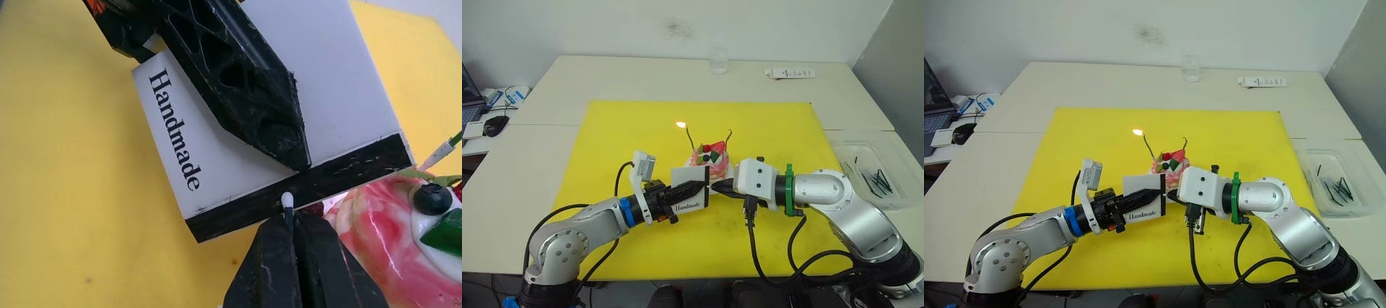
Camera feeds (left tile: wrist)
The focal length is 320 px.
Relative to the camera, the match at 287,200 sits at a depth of 11.2 cm.
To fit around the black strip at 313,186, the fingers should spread 1.1 cm.
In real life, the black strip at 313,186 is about 8.5 cm long.
